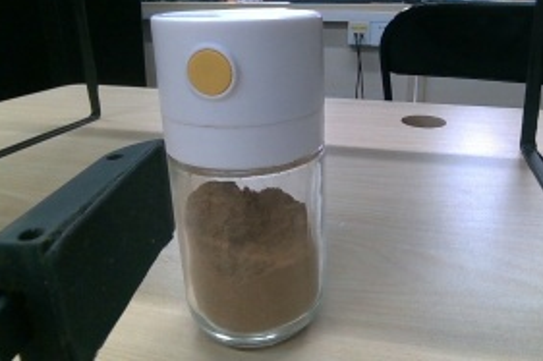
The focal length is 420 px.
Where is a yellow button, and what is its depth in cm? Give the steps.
Position in the image: (209, 68)
Edge pixels: (193, 55), (227, 89)
Size in pixels = √((227 - 193)² + (89 - 55)²) = 48 px
Real size ≈ 1.4 cm
Distance = focal length × real size / size in pixels = 420 × 1.4 / 48 = 12.2 cm
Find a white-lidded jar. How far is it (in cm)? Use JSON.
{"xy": [238, 56], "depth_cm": 12.6}
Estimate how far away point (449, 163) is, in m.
0.35
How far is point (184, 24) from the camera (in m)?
0.12
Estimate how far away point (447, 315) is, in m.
0.19
